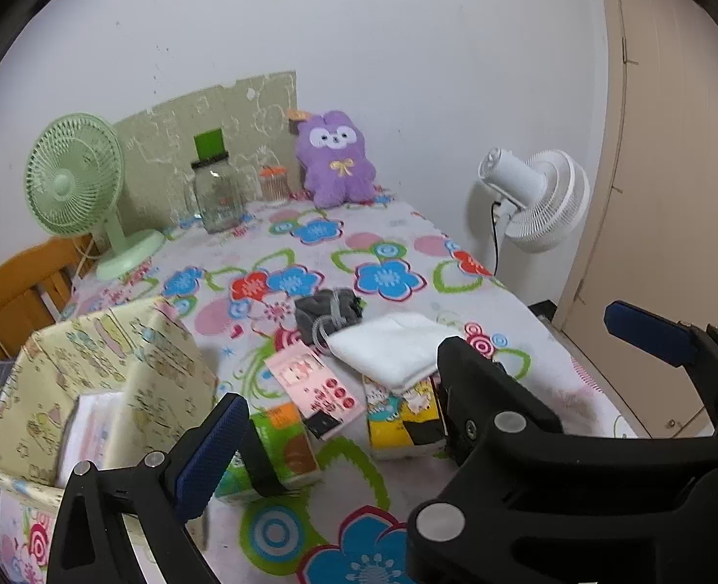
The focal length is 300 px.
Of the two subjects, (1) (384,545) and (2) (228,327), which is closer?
(1) (384,545)

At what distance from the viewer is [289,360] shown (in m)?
0.25

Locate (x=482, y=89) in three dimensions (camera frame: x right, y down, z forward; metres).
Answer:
(0.316, -0.538, 0.608)

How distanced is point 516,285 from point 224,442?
123.3 centimetres

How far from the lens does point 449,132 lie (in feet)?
2.18

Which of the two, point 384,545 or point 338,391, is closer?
point 384,545

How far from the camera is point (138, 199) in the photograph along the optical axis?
52.6 cm

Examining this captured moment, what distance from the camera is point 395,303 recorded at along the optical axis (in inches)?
12.22

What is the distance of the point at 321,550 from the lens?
12.9 cm

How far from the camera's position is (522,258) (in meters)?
1.02

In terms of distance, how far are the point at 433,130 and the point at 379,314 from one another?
578 millimetres

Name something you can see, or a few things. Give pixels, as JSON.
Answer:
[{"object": "yellow box", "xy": [100, 355]}]

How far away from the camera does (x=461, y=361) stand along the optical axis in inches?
3.42

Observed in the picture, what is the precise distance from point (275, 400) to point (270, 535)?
0.358 ft

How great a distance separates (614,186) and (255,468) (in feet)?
4.14

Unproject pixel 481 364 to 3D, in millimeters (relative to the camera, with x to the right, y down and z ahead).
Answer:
(35, 21, 79)

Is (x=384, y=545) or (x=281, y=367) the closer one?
(x=384, y=545)

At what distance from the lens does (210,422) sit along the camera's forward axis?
0.09 meters
